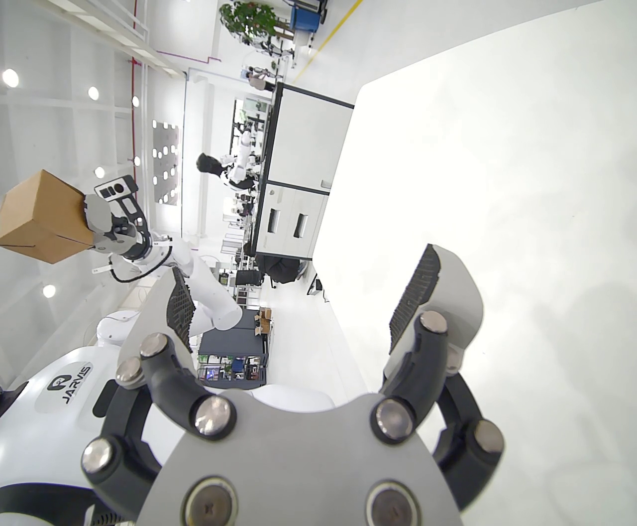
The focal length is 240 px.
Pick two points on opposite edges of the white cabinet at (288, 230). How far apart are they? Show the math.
Real span ≈ 35.2 cm
Endpoints: (283, 257), (297, 188)
Span in the image = sqrt((297 - 283)^2 + (257 - 188)^2) = 70 px
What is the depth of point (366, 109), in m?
0.639
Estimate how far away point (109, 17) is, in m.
3.870
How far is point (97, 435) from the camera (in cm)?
32.2
